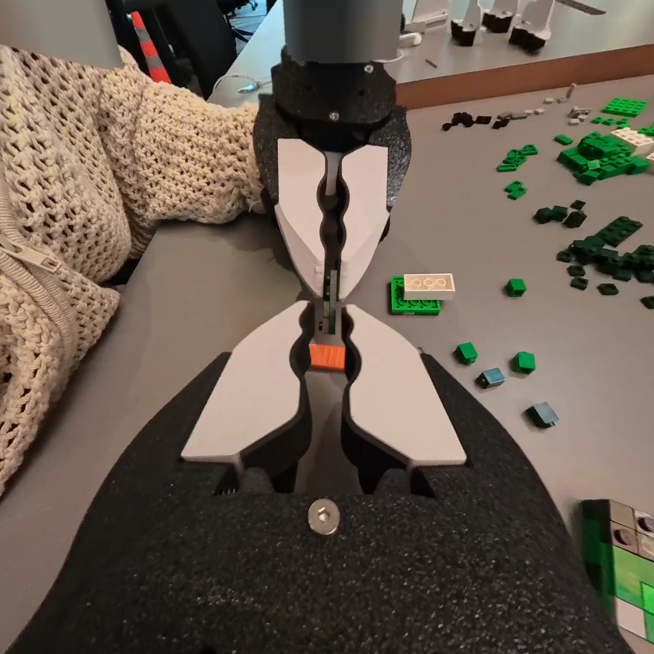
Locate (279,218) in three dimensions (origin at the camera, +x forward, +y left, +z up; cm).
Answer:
(14.7, 2.5, 5.8)

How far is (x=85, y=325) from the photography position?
186 mm

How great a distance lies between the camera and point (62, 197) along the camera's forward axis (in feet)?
0.550

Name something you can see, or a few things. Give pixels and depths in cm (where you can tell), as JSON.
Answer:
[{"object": "green plate", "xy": [413, 304], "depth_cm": 19.1}, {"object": "white brick", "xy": [429, 285], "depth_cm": 18.6}, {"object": "blurry green block", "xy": [623, 566], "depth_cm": 10.2}, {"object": "knitted cream sleeve", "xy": [106, 158]}]

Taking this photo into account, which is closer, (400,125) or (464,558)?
(464,558)

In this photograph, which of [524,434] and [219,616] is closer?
[219,616]

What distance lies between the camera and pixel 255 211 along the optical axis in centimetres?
27.2

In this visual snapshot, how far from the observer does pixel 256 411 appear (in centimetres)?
7.3

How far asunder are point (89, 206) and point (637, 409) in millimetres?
355

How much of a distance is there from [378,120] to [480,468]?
17.8 centimetres

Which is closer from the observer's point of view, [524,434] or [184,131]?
[524,434]

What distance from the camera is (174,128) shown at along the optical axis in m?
0.255

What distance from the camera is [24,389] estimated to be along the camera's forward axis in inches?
5.95

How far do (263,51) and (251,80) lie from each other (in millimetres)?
178

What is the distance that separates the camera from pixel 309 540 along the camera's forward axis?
46 mm

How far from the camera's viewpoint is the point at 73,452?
0.559 ft

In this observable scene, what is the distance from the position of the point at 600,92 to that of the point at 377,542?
538mm

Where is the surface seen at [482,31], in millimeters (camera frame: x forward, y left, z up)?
(386, -218, 416)
